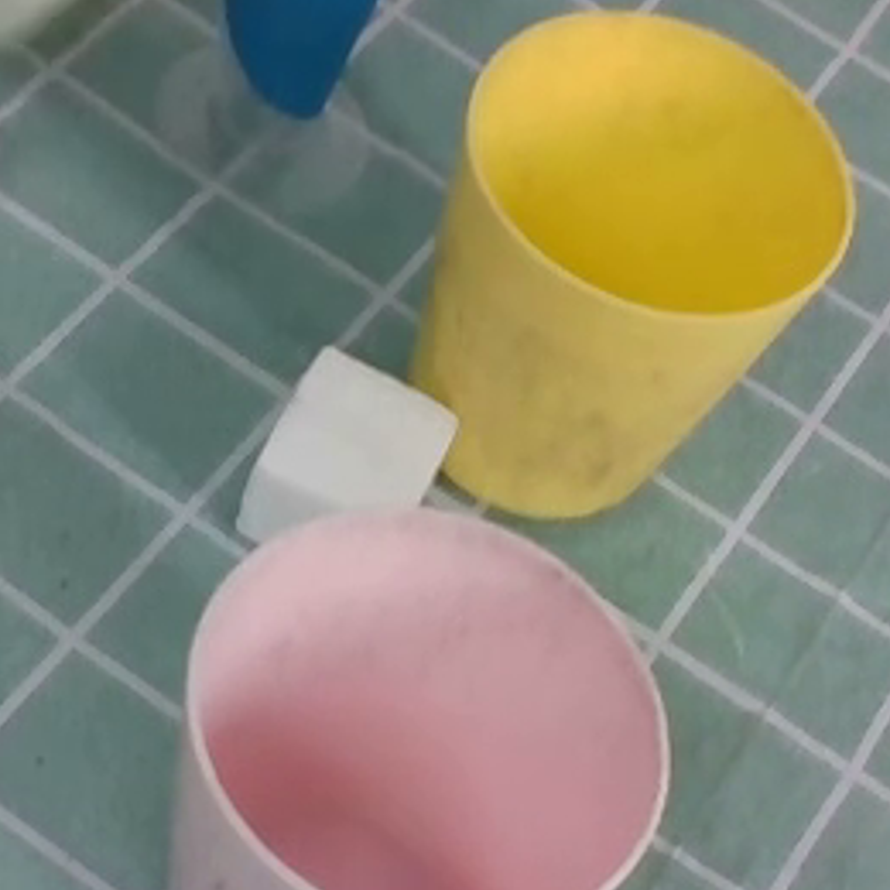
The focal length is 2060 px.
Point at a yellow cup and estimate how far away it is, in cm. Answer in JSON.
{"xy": [648, 244], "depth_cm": 45.9}
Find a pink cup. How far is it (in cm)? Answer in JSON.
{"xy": [426, 775], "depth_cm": 39.8}
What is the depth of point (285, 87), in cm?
48.4
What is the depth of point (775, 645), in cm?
46.6
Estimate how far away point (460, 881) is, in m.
0.408
